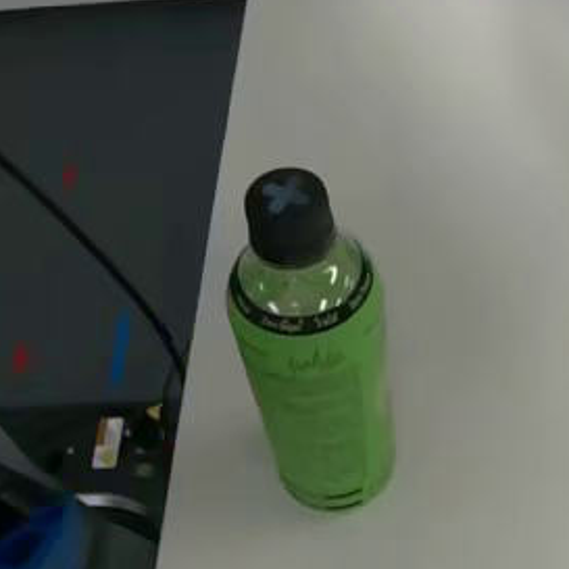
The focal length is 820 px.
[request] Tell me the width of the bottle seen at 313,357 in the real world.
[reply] 0.060 metres
